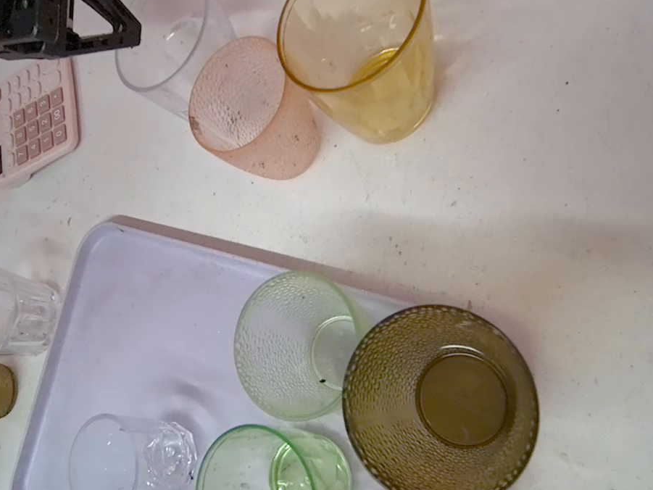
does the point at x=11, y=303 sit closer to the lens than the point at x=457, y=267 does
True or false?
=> false
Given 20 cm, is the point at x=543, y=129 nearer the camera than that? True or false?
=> false
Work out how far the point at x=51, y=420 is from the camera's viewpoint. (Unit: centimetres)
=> 40.5 cm
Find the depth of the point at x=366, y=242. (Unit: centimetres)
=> 33.8 cm
